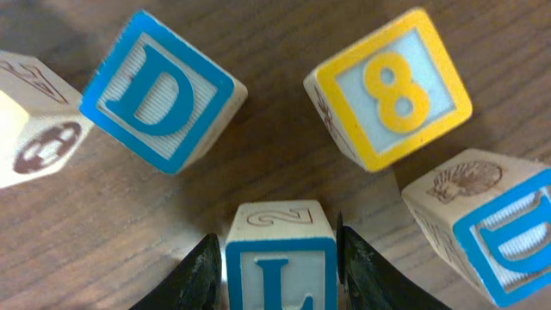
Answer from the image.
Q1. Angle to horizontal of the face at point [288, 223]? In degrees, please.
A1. about 90°

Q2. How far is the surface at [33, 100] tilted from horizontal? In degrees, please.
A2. about 87°

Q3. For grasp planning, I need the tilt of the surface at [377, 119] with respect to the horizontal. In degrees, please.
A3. about 1°

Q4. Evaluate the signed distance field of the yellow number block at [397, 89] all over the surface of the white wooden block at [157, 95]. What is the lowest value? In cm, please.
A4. about 1.7 cm

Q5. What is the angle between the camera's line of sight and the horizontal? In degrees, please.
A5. about 81°

